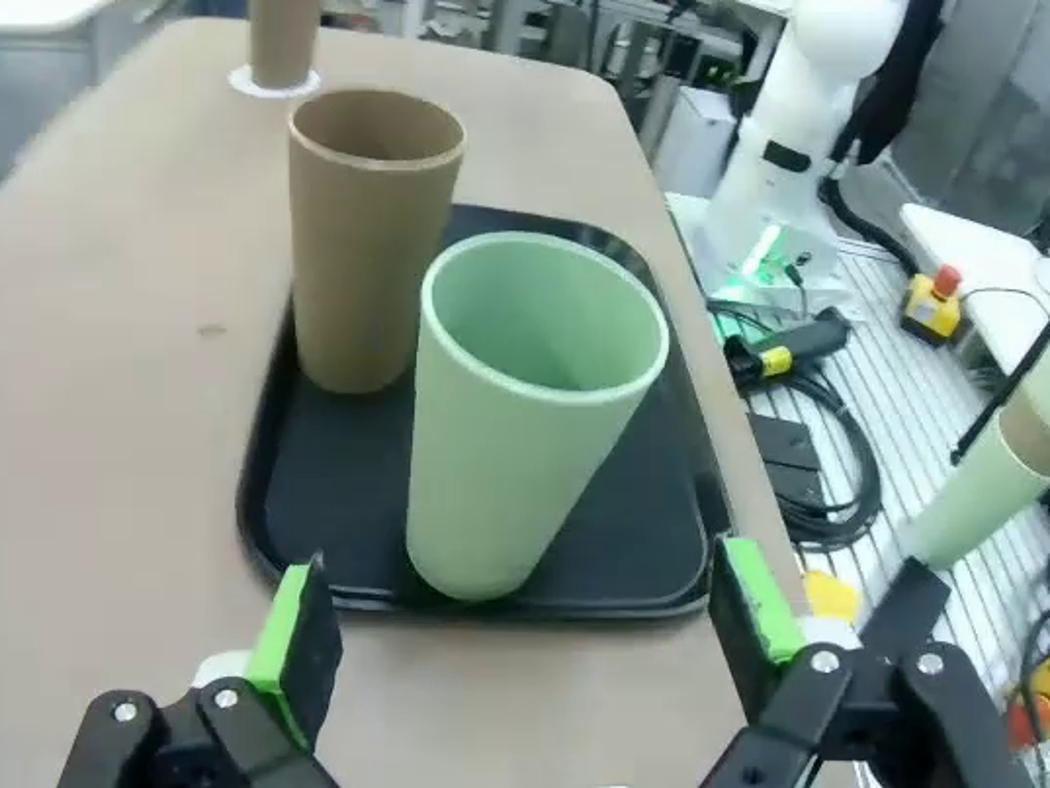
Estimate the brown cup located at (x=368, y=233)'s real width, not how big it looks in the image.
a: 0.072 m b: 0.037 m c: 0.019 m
a

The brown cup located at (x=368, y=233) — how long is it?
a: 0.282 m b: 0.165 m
b

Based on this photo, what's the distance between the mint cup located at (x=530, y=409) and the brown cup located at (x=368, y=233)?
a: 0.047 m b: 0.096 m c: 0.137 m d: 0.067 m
c

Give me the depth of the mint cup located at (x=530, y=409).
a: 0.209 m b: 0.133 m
a

